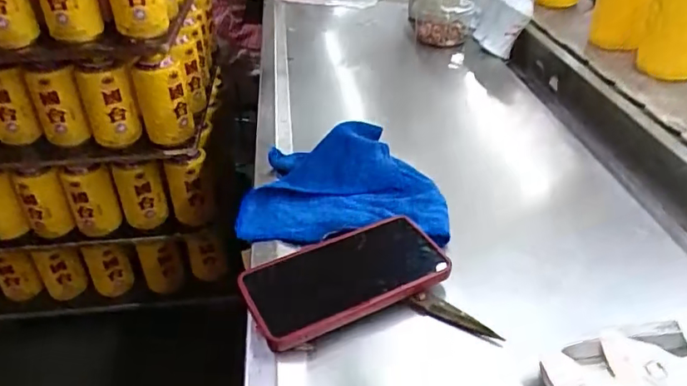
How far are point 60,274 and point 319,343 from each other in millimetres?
1016

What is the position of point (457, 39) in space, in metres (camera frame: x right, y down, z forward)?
(0.236, -0.319, 1.104)

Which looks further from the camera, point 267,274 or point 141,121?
point 141,121

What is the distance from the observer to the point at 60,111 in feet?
3.204

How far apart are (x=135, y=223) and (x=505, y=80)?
80.0 centimetres

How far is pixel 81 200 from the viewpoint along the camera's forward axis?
1.048 meters

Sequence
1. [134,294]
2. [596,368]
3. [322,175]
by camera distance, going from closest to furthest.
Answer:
[596,368] < [322,175] < [134,294]

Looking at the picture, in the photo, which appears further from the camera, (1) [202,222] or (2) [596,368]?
(1) [202,222]

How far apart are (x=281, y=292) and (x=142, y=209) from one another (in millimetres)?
727

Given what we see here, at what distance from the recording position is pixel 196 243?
118.6 centimetres

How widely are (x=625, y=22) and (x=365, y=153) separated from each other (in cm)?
55.1

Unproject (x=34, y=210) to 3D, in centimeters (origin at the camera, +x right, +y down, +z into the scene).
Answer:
(-61.8, 3.6, 106.2)

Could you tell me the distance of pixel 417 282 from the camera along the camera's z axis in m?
0.432

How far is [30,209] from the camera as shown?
3.490 feet

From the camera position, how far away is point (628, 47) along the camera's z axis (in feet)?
2.840

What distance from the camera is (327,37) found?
4.530ft

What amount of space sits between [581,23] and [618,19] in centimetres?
23.7

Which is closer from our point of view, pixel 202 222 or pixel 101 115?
pixel 101 115

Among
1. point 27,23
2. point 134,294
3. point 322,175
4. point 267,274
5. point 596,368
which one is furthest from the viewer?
point 134,294

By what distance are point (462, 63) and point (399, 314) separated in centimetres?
79.8

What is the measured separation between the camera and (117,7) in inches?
34.84

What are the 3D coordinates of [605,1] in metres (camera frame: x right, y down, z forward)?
(0.429, -0.314, 0.869)

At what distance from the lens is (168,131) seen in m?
0.982
